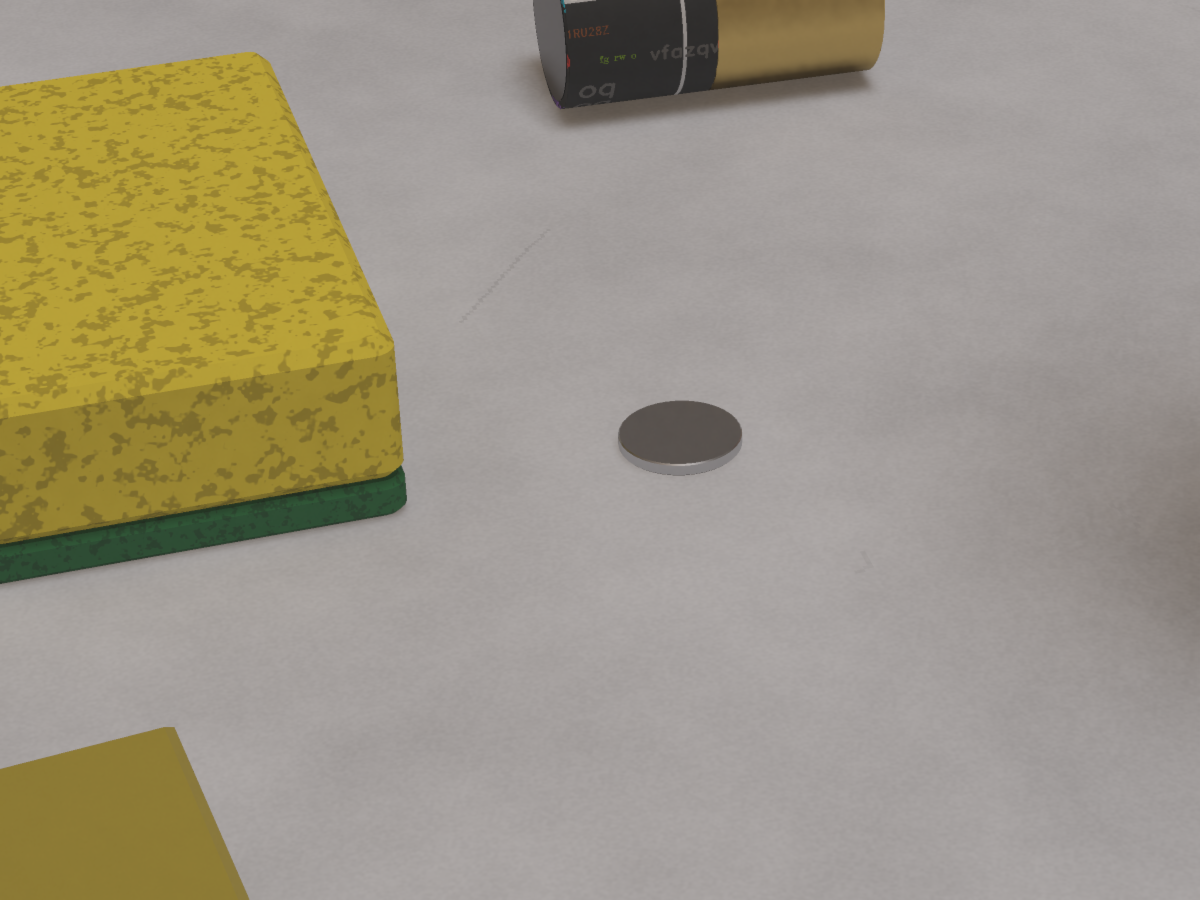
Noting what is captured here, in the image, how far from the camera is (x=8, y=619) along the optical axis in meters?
0.387

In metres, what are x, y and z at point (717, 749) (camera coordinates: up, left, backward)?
(-0.039, -0.015, -0.357)

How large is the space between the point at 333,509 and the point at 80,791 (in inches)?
3.65

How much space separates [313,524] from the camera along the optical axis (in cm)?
40.3

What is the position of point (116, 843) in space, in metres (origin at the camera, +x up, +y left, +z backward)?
(-0.044, 0.054, -0.309)

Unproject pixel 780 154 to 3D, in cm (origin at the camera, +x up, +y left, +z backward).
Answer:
(5.4, -3.3, -50.5)

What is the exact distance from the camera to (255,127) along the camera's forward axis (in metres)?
0.453

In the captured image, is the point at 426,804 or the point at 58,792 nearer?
the point at 58,792

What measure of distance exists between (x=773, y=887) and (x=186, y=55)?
0.905 ft

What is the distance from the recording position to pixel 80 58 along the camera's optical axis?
553 millimetres

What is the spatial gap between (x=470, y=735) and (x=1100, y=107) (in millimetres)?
217

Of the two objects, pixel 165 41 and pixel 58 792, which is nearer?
pixel 58 792

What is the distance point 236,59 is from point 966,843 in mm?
210

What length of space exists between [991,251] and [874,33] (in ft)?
0.218

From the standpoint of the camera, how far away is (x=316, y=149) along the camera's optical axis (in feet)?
1.686

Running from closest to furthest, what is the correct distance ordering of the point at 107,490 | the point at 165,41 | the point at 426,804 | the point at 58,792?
1. the point at 58,792
2. the point at 426,804
3. the point at 107,490
4. the point at 165,41

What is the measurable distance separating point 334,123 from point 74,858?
0.791ft

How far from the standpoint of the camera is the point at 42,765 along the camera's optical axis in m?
0.322

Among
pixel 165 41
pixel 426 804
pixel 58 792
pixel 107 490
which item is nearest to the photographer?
pixel 58 792

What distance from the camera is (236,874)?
0.306 m

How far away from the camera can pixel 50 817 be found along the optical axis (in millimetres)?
314

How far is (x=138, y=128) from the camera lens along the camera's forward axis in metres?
0.454

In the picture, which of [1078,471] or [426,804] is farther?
[1078,471]
